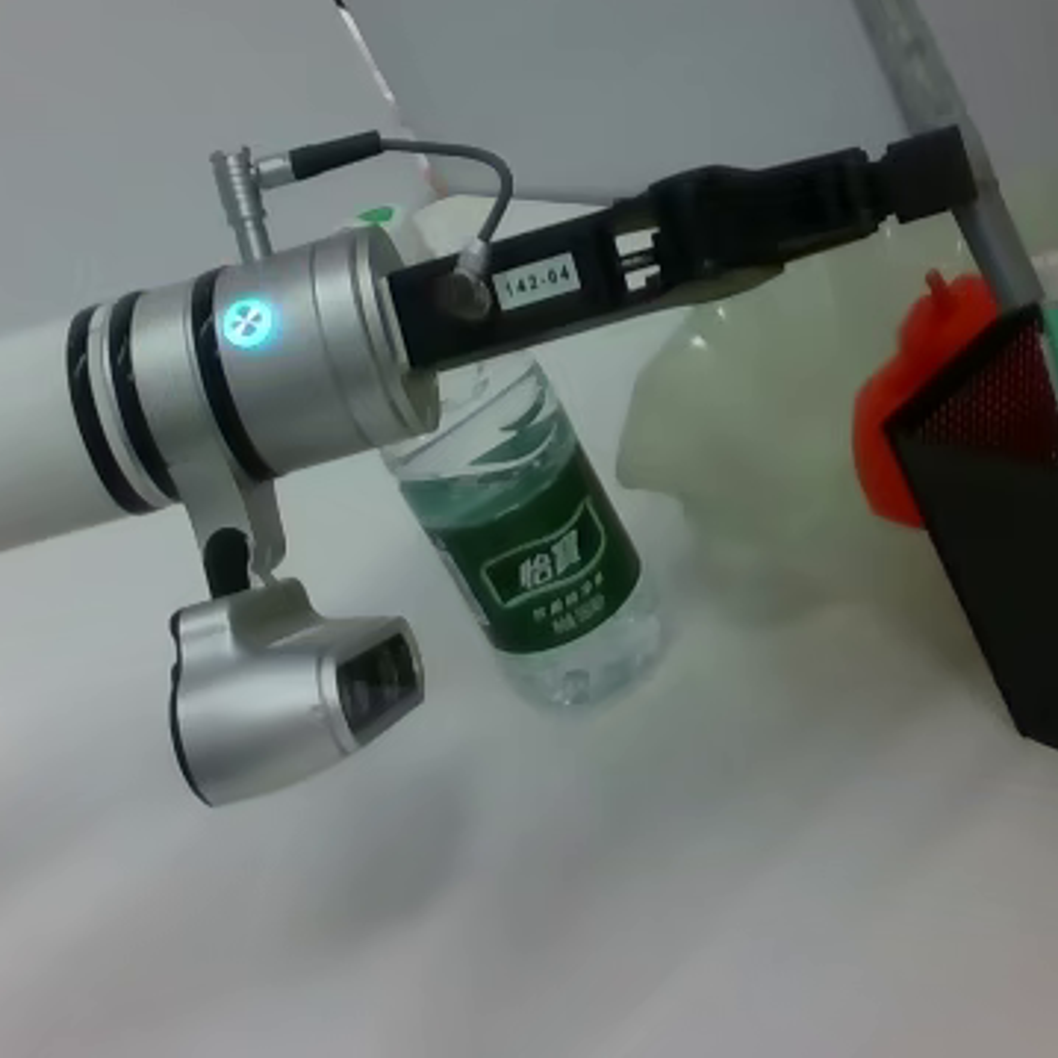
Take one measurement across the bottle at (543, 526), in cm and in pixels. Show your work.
Physical span ≈ 5.6 cm
Edges: (451, 575), (605, 495)
Apparent span = √((605 − 451)² + (575 − 495)²) = 174 px
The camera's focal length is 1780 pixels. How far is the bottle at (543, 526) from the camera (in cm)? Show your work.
Distance from the camera = focal length × physical span ÷ apparent span = 1780 × 5.6 ÷ 174 = 57.3 cm
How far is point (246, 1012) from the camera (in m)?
0.541
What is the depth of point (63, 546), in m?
0.900
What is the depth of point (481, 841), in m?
0.561
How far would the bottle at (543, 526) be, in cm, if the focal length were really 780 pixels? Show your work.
Distance from the camera = focal length × physical span ÷ apparent span = 780 × 5.6 ÷ 174 = 25.1 cm
